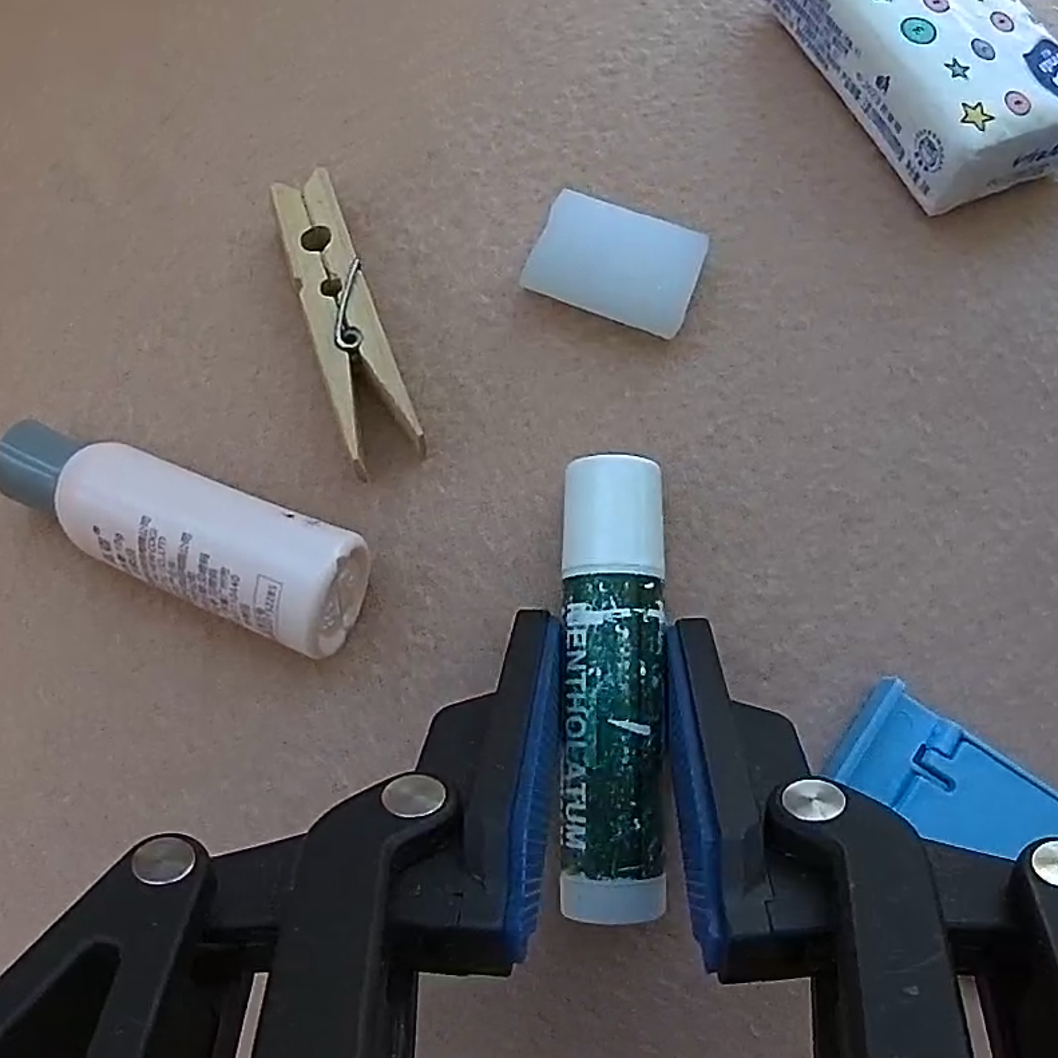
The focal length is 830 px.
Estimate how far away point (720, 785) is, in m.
0.083
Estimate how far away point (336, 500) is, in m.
0.134
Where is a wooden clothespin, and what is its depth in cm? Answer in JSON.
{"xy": [313, 230], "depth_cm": 14.1}
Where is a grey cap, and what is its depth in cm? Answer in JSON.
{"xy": [31, 454], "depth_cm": 11.7}
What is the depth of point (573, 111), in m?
0.167
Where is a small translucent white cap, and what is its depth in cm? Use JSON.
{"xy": [610, 496], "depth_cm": 12.3}
